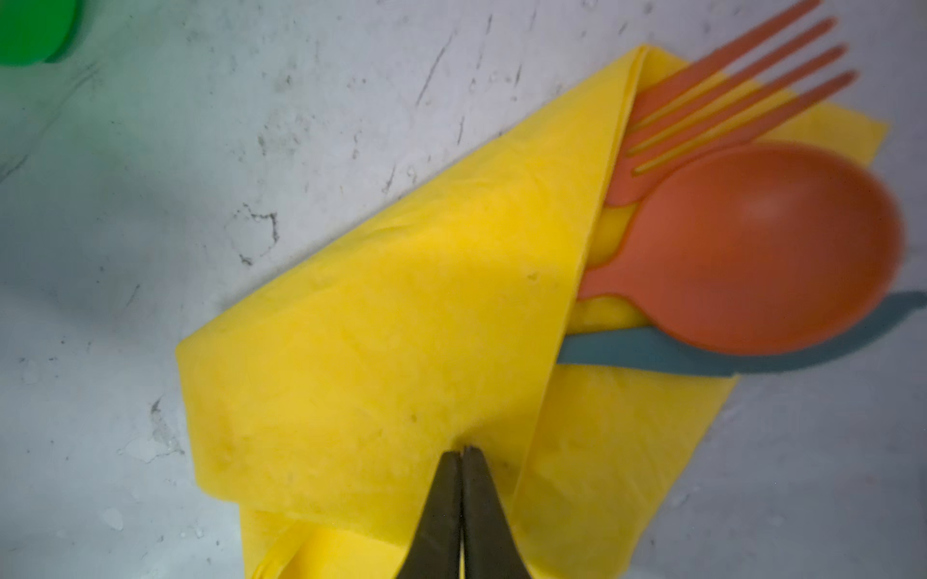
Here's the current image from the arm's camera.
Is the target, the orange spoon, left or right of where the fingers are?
right
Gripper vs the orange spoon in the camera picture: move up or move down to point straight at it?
up
